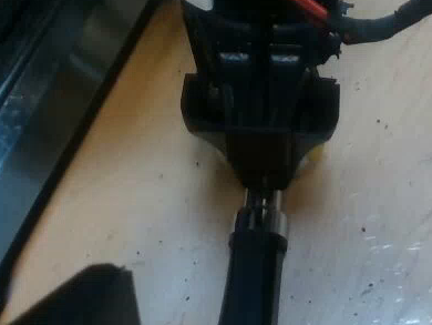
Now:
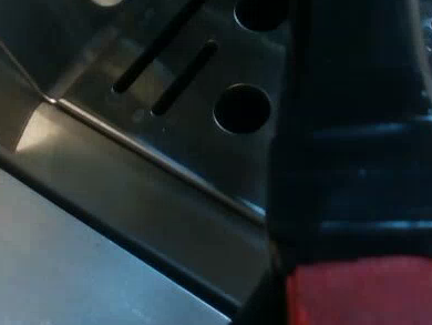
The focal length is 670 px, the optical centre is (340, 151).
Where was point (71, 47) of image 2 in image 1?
out of view
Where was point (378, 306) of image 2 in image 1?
out of view
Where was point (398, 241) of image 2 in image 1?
out of view
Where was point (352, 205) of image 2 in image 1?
out of view
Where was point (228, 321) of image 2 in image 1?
on the gripper
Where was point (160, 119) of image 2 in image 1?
out of view
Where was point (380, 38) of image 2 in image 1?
out of view
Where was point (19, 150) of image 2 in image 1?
out of view
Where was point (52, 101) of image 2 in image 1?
out of view
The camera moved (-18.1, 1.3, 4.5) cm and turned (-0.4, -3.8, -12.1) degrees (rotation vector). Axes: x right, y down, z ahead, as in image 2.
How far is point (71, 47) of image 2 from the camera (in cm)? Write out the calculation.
Same point in image 1: out of view, so can't triangulate
Depth by eye ≈ 22.6 cm
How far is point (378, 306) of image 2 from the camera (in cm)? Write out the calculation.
Same point in image 1: out of view, so can't triangulate
Depth by eye ≈ 8.4 cm
